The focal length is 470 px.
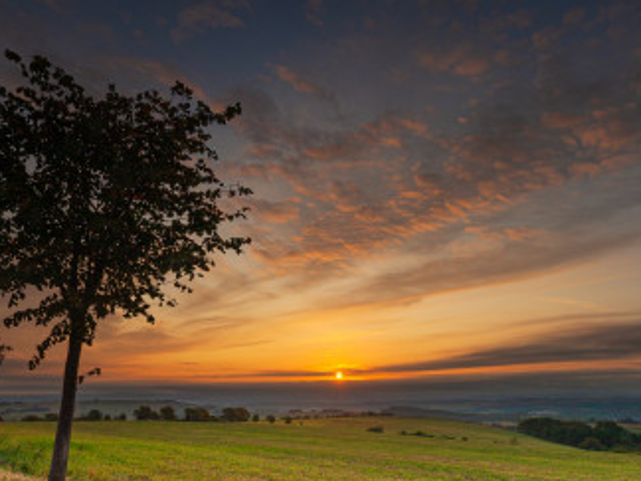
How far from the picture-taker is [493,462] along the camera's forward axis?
33.5m

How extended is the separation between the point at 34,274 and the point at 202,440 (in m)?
40.8

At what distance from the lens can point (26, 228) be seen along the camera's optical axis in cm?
1388

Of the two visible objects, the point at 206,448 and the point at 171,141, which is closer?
the point at 171,141

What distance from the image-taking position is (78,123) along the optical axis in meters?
14.7

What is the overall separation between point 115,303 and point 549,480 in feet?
71.5

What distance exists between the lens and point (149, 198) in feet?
48.6

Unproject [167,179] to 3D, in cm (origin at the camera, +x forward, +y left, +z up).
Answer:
(1444, 453, 174)

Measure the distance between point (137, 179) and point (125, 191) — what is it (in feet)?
1.97

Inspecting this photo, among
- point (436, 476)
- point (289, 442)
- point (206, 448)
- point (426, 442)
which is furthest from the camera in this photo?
point (426, 442)

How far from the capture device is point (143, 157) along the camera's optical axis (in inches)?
585

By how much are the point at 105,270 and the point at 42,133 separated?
438 centimetres

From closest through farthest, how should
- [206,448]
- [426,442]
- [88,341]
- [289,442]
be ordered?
[88,341] < [206,448] < [289,442] < [426,442]

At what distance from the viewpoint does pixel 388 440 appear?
195 ft

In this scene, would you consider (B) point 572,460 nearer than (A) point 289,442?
Yes

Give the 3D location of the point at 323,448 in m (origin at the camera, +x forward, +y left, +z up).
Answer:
(40.53, -0.36, -18.79)

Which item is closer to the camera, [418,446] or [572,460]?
[572,460]

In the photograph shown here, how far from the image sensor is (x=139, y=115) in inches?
587

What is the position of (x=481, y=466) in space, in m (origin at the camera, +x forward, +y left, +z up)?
(29.46, -10.76, -15.07)

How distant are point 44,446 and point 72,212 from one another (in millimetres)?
17840

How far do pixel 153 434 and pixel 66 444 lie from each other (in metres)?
51.9

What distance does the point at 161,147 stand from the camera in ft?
48.8

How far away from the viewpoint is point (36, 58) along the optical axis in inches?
562
